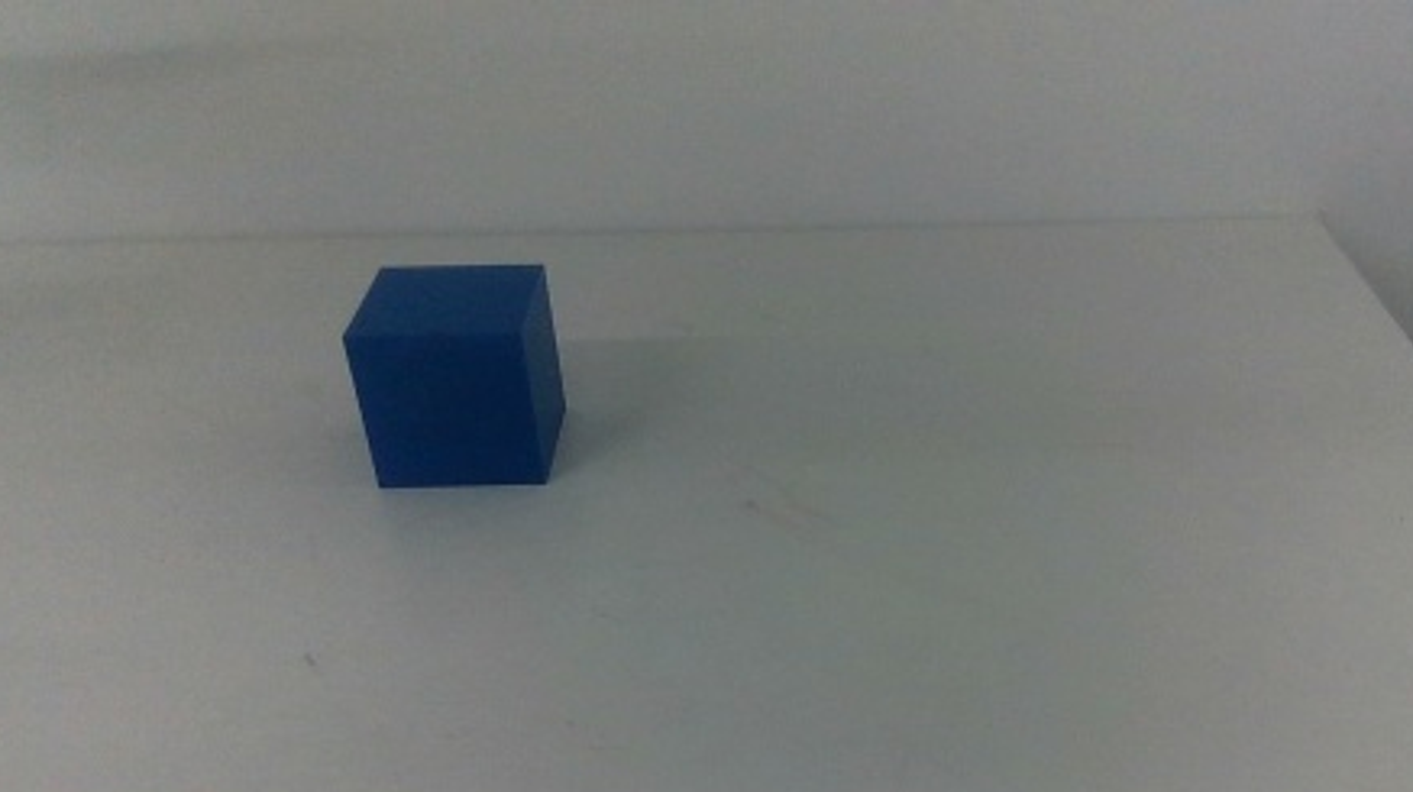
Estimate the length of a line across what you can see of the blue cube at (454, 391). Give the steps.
True size ≈ 6.8 cm
Edges: (454, 266), (454, 486)
Size in the image = 486 − 266 = 220 px
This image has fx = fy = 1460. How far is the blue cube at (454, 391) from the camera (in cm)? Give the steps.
Distance = focal length × true size / size in the image = 1460 × 6.8 / 220 = 45.1 cm
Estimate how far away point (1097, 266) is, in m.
0.595
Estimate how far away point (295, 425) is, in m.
0.492
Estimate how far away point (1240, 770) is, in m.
0.348
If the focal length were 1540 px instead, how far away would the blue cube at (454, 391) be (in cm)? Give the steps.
Distance = focal length × true size / size in the image = 1540 × 6.8 / 220 = 47.6 cm
